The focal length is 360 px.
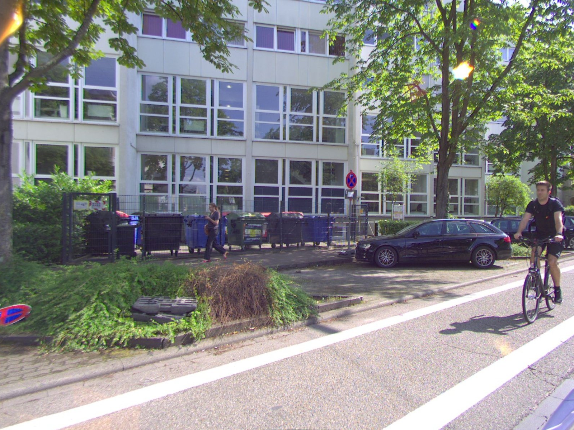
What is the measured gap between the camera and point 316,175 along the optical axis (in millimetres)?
18830

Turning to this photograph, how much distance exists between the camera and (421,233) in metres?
10.3

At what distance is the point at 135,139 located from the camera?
17.1 meters

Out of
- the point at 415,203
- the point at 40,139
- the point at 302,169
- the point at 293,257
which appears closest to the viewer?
the point at 293,257

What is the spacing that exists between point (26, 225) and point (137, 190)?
7836 millimetres

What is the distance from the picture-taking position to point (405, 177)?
2379cm

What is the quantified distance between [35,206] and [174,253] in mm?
4002

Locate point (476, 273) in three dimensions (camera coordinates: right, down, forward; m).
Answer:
(4.85, 1.44, 8.92)

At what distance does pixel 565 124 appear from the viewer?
1784 cm

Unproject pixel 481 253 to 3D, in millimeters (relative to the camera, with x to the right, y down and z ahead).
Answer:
(5622, 1068, 10081)

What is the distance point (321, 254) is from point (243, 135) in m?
8.35

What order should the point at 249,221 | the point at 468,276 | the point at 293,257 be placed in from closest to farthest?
1. the point at 468,276
2. the point at 293,257
3. the point at 249,221

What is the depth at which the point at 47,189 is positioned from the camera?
34.2ft

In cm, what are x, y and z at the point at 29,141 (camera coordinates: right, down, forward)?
(-1052, -290, 1499)

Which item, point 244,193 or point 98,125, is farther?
point 244,193

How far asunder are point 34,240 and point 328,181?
16504 millimetres

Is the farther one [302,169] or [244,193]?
[302,169]

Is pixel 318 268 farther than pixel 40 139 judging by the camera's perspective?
No

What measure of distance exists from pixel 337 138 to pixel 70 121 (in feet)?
40.9

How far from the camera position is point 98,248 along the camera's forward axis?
11.8 metres

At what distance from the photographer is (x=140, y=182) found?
57.4 ft

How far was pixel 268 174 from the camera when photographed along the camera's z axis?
2281cm

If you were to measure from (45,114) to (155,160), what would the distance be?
5.56 metres
